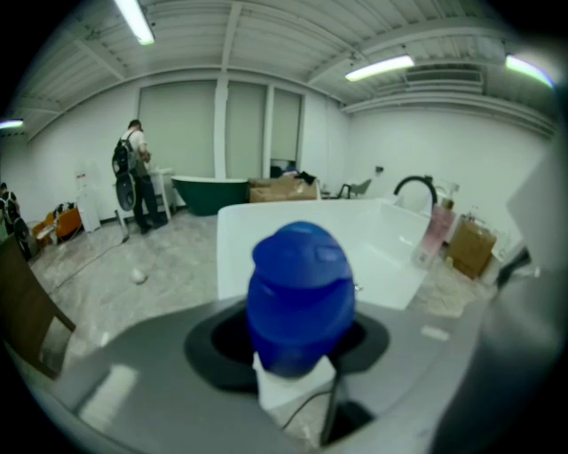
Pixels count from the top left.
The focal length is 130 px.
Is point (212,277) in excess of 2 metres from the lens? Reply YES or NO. NO
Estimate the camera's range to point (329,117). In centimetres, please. 276.7 centimetres
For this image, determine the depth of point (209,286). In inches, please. 33.4 inches
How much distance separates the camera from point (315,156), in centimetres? 305.2 centimetres
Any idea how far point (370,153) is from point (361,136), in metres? 0.575 metres
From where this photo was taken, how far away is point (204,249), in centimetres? 123.9 centimetres
